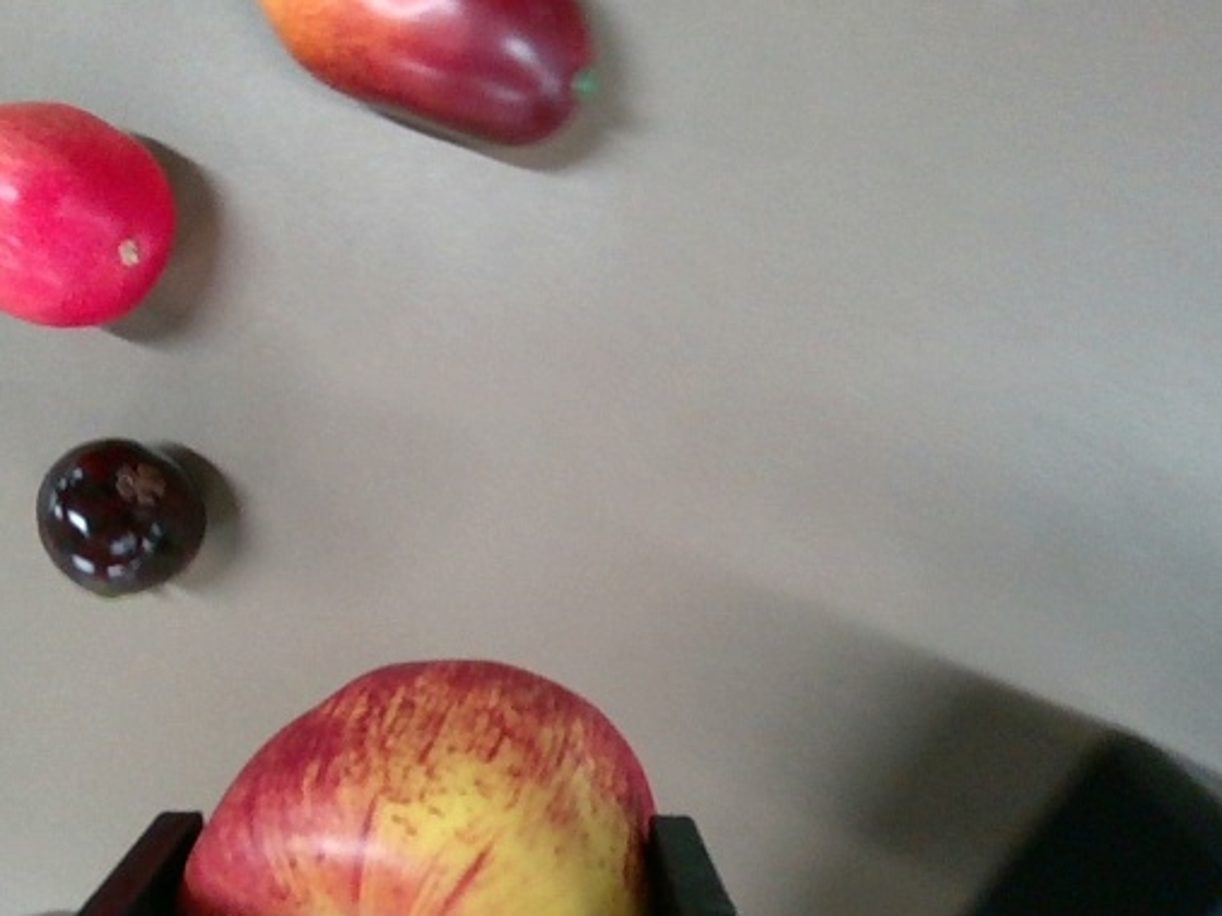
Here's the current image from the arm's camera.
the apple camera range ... 12.3 cm
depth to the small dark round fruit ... 33.8 cm
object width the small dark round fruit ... 5.7 cm
